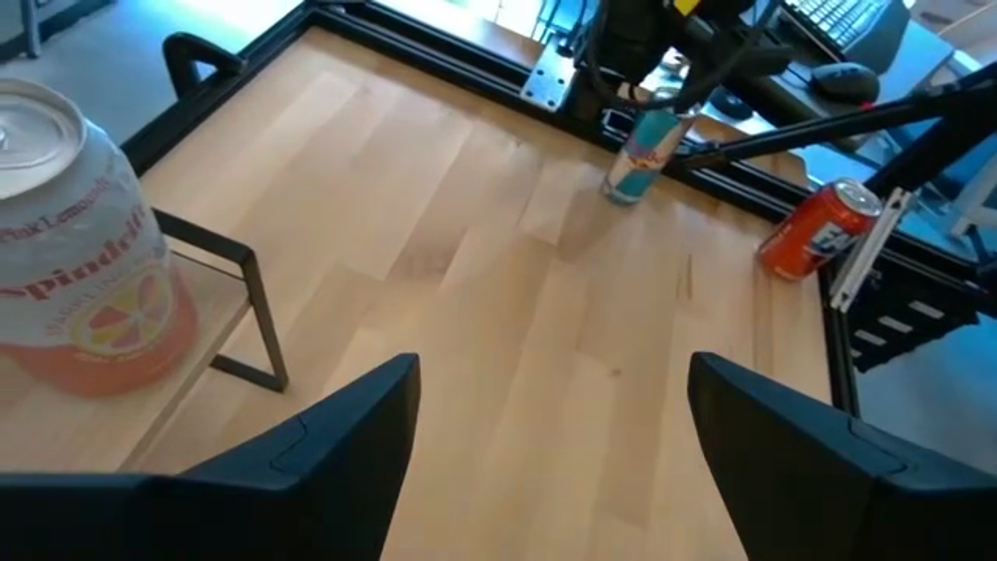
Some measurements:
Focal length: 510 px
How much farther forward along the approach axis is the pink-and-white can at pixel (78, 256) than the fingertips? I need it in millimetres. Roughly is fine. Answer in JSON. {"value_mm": 51}
